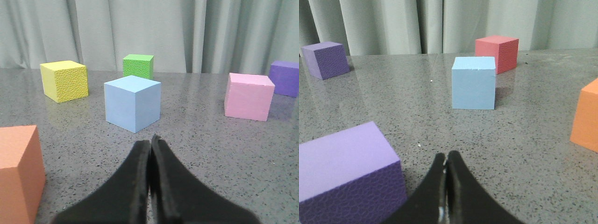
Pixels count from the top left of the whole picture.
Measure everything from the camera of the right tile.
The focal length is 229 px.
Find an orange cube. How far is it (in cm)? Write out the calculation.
Location: (586, 115)
Opposite edges: (583, 87), (583, 146)
Span in the image = 146 - 87 = 59 px
True span ≈ 6.3 cm
Distance = focal length * true span / span in the image = 229 * 6.3 / 59 = 24.5 cm
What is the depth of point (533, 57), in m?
0.540
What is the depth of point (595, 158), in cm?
22.8
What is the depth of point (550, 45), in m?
0.617
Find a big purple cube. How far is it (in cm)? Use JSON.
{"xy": [348, 175], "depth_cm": 13.9}
